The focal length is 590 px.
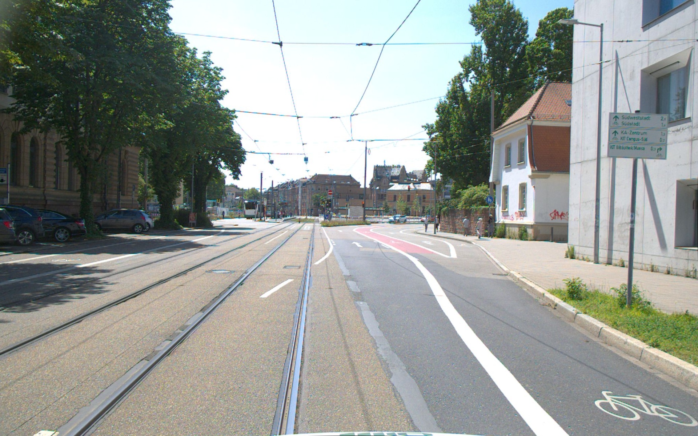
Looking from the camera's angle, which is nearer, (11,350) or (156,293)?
(11,350)

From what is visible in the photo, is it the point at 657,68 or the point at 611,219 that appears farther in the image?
the point at 611,219

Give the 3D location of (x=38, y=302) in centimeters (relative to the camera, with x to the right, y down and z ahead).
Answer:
(-468, 124, 870)

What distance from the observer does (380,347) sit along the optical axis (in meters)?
6.67

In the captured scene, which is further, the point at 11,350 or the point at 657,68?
the point at 657,68

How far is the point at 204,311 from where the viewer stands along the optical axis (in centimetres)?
890

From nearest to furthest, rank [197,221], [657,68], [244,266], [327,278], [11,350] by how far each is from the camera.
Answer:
[11,350]
[327,278]
[244,266]
[657,68]
[197,221]

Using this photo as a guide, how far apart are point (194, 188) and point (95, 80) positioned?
30959 millimetres

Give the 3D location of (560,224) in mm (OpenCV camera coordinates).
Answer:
(13687, 638, 39069)

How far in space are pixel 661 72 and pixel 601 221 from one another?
18.2 feet

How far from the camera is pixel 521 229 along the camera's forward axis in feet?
135

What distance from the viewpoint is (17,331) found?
277 inches

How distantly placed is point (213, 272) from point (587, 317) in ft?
27.8

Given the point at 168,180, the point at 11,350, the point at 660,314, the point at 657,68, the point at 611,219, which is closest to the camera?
the point at 11,350

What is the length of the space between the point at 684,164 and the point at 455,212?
41.0m

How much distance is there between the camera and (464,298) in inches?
473

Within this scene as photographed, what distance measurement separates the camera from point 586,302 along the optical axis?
11295 millimetres

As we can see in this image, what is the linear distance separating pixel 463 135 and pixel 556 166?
66.9 ft

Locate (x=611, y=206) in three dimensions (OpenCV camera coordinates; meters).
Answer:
(9.38, -0.28, 21.43)

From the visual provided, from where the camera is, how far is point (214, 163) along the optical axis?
59.5 m

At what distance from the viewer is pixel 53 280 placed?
11799 millimetres

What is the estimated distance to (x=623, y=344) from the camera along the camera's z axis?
8043mm

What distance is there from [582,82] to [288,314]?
64.9ft
